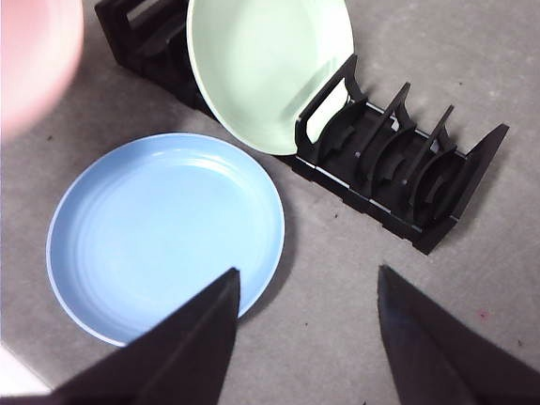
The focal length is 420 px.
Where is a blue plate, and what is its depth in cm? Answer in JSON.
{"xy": [174, 209], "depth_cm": 40.2}
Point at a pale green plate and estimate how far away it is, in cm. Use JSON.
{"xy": [270, 34], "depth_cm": 42.2}
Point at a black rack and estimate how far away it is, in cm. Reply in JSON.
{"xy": [406, 176], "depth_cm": 35.6}
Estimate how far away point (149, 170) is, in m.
0.42
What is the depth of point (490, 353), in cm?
7.6
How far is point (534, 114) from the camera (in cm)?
50.6
